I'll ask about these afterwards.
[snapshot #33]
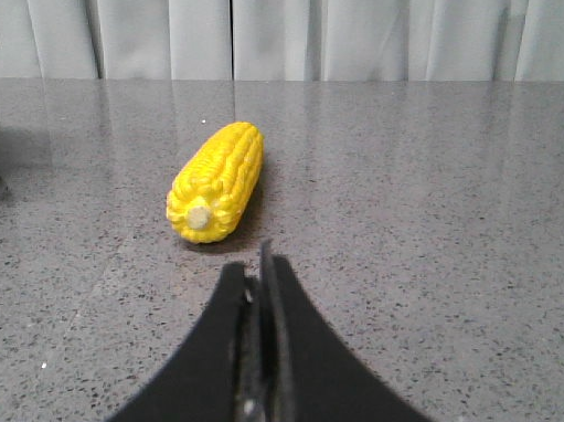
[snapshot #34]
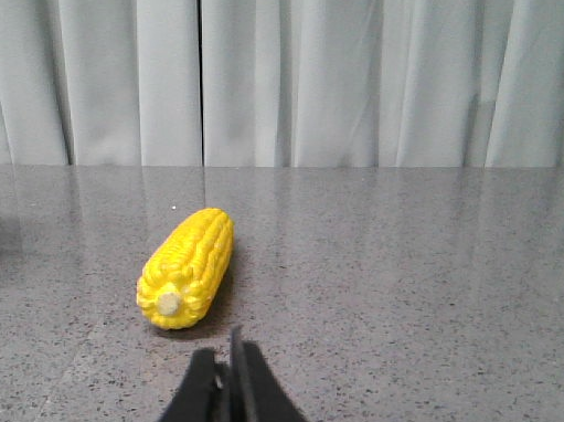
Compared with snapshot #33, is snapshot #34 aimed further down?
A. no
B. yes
A

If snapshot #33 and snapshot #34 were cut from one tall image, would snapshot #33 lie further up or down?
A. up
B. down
B

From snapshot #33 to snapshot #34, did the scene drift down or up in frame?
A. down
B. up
A

